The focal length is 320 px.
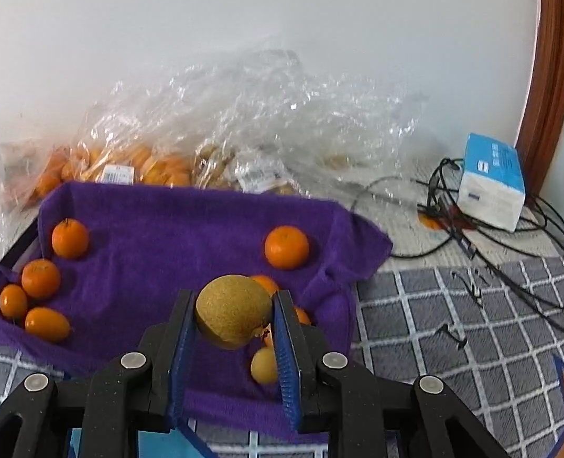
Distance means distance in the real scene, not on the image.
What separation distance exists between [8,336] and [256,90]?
14.84 inches

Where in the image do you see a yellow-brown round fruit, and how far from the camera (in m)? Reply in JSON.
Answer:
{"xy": [232, 317], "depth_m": 0.103}

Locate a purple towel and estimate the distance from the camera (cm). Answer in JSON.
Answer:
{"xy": [165, 238], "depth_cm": 31.4}

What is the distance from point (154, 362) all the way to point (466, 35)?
50.9cm

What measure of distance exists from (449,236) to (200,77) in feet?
1.159

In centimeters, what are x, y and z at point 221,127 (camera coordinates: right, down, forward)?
(-7.3, -12.6, 37.9)

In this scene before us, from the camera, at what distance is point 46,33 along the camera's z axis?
31.6 centimetres

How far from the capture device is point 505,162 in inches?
13.56

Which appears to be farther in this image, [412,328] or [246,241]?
[246,241]

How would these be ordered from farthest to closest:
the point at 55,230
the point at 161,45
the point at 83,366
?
the point at 161,45 → the point at 55,230 → the point at 83,366

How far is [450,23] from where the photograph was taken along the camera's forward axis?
1.108 ft

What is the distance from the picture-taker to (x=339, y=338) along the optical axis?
210 mm

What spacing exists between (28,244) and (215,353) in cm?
24.2

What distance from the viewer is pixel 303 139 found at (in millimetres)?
370

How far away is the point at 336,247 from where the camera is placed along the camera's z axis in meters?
0.273

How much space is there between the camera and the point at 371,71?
1.279ft

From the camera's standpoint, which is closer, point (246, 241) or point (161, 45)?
point (246, 241)

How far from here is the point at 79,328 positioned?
0.740 feet

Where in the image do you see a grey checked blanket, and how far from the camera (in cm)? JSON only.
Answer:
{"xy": [464, 332], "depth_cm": 23.2}

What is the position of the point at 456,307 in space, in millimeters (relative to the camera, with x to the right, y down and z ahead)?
(159, 70, 254)
